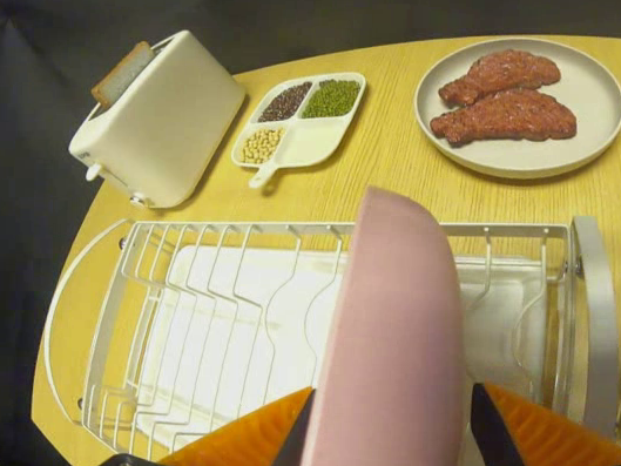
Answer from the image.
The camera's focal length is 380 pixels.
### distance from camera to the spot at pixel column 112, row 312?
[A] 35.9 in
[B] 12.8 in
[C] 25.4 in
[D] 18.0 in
B

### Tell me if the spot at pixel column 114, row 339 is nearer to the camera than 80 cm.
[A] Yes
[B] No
A

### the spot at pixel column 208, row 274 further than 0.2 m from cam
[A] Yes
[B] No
A

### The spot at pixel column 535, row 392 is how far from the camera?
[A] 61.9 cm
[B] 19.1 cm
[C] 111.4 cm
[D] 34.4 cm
B

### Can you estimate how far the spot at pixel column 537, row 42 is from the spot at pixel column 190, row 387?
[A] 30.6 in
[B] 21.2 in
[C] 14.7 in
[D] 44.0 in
B

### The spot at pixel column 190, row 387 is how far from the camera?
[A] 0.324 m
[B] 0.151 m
A

